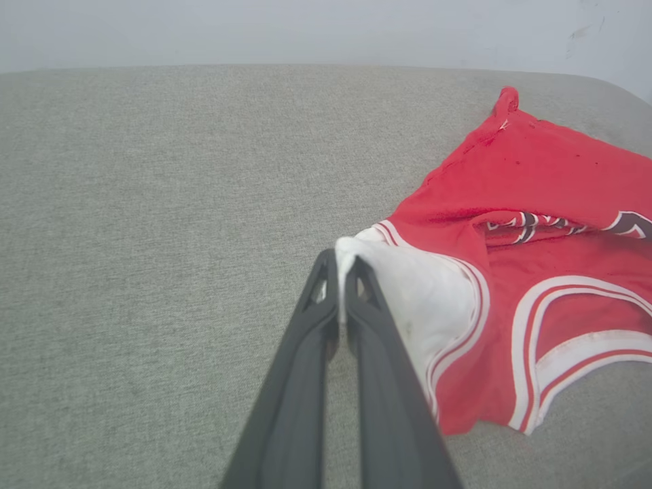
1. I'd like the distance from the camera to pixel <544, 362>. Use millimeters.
199
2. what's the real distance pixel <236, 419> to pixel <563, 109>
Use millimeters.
515
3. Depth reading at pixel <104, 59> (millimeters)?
545
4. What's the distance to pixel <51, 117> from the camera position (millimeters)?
307
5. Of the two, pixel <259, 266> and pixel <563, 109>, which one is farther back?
pixel <563, 109>
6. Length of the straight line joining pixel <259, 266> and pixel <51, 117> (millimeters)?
256
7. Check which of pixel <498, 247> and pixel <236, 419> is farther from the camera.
pixel <498, 247>
